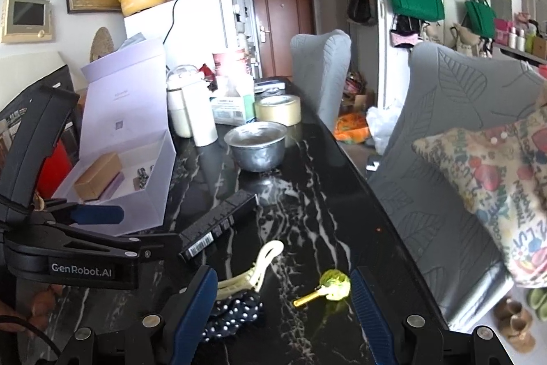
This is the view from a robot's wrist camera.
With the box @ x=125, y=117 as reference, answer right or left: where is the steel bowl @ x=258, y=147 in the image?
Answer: right
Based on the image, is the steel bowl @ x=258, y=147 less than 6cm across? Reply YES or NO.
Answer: NO
